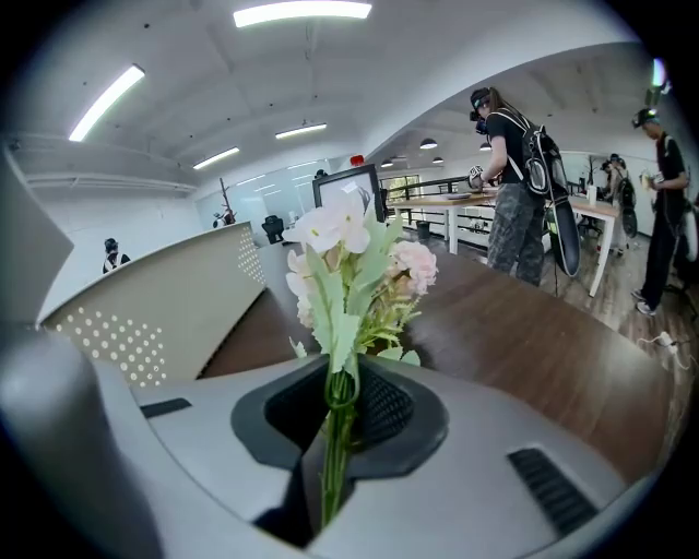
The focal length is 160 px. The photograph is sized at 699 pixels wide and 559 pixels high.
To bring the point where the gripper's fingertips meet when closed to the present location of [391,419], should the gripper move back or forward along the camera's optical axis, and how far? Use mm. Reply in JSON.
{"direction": "back", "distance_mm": 43}

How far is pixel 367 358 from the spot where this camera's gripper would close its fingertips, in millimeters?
24

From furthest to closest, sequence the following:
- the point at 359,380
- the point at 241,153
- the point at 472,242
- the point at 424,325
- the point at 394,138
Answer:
the point at 241,153 → the point at 394,138 → the point at 472,242 → the point at 424,325 → the point at 359,380

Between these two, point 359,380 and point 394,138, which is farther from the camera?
point 394,138

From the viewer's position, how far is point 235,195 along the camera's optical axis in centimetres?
398.4

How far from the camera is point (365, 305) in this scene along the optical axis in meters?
0.102

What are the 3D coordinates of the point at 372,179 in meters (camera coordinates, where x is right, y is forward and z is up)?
(0.055, 0.324, 0.204)

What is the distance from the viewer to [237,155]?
3572mm

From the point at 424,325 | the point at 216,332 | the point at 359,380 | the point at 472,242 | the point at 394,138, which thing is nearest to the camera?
the point at 359,380

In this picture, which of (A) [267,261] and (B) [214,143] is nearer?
(A) [267,261]

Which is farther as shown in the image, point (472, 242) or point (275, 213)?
point (275, 213)

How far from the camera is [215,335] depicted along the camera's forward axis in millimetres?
178

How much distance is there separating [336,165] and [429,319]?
5.416m

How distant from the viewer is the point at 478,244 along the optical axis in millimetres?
1939

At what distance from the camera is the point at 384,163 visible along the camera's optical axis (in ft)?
14.859

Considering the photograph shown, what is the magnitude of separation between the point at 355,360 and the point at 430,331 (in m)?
0.094

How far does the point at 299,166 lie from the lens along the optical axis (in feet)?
13.611

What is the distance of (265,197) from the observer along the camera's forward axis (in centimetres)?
420.9

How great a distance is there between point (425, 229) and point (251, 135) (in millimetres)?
5085

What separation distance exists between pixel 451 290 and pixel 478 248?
8.230ft

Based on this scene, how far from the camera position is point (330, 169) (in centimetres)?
444.1

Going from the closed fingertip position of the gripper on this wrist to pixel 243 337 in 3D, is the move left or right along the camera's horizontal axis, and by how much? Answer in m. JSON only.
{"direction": "left", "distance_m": 0.136}

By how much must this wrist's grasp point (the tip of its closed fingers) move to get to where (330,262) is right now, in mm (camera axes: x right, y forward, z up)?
(-4, -3, 61)

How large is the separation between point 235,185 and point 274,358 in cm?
553.9

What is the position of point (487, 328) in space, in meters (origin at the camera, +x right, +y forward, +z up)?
(0.135, 0.127, -0.051)

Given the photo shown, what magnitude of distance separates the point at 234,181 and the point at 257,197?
0.855m

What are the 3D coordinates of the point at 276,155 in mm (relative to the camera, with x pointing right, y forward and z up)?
(-1985, 3873, 3371)
